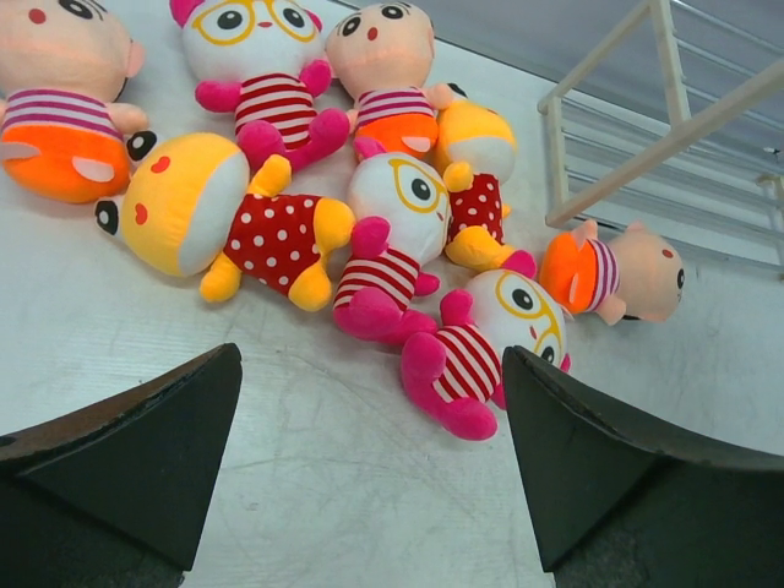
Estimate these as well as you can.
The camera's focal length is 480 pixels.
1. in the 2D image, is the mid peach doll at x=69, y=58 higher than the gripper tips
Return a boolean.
true
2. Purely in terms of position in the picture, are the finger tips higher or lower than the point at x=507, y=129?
lower
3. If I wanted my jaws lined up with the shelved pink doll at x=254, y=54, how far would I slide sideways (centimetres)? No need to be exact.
12 cm to the left
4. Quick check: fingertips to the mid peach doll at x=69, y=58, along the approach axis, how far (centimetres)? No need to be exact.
28 cm
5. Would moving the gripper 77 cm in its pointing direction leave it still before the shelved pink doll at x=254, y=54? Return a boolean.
false
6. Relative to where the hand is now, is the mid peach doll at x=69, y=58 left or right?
left
